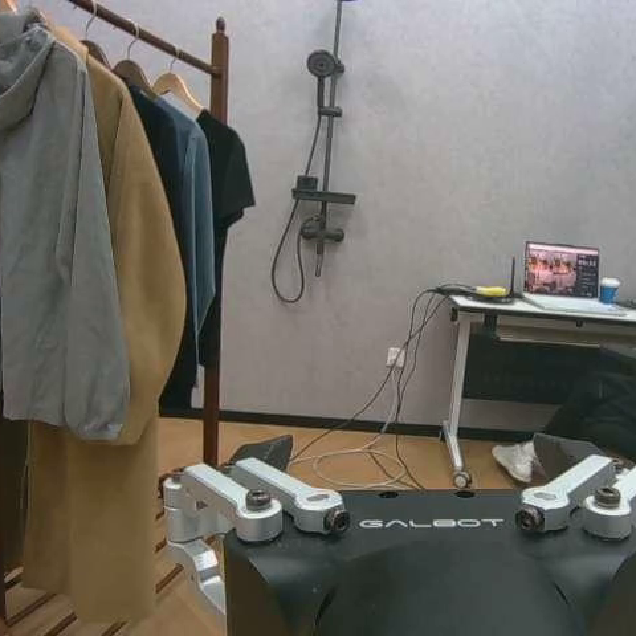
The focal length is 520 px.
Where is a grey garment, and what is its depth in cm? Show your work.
Position in the image: (198, 219)
Edge pixels: (179, 110), (209, 304)
Size in pixels = √((209 − 179)² + (304 − 110)²) = 196 px
Real size ≈ 41.4 cm
Distance from the camera = focal length × real size / size in pixels = 520 × 41.4 / 196 = 109.8 cm
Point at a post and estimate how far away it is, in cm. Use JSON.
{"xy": [219, 39], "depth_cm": 144.4}
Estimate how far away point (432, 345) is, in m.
2.464
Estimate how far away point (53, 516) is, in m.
1.023
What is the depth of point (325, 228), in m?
2.285
